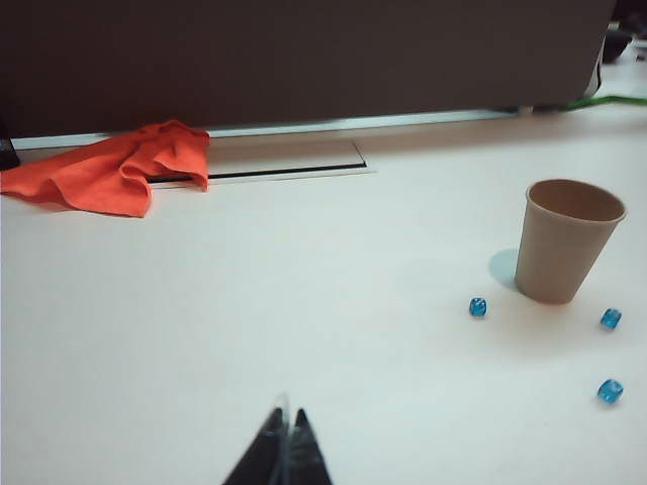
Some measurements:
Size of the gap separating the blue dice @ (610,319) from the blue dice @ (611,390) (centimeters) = 6.9
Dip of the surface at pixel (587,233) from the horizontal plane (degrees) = 83
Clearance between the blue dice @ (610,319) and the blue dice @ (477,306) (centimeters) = 9.6
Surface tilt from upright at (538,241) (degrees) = 9
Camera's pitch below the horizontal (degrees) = 36
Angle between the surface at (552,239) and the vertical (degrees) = 8
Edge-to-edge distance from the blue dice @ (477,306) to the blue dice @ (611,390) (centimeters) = 9.9
